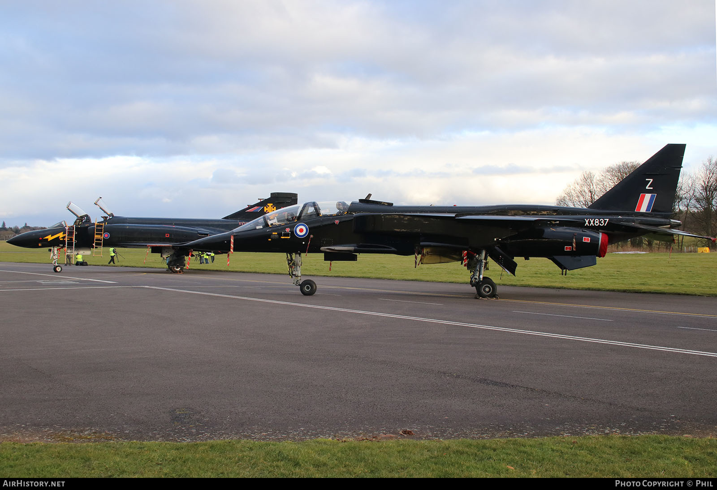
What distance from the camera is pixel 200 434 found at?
4.98 metres

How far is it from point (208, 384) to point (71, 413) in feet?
5.28

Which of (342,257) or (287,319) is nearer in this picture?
(287,319)

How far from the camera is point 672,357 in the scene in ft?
27.9

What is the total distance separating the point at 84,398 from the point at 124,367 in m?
1.52

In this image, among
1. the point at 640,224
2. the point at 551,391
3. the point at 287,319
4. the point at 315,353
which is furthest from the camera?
the point at 640,224

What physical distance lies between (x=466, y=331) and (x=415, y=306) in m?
4.38

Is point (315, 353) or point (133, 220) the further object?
point (133, 220)

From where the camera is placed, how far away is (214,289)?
20.9 m

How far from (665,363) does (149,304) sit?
12620mm

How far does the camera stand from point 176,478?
12.9ft

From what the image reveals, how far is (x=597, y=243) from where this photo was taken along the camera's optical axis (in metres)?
18.1

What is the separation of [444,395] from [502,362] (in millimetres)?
2062

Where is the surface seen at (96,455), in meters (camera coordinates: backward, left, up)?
(-4.28, 2.00, -1.61)

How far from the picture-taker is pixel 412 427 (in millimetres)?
5250

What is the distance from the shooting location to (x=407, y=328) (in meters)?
11.4

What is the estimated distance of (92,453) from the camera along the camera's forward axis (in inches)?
170

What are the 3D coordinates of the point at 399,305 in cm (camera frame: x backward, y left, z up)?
(-1561, -114, -168)

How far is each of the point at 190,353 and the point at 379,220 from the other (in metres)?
10.4

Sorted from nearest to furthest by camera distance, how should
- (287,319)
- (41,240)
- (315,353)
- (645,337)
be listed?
(315,353) → (645,337) → (287,319) → (41,240)

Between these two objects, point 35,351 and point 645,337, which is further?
point 645,337

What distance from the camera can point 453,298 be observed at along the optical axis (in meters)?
17.8

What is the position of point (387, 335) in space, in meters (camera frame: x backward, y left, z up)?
(-10.51, -0.54, -1.69)
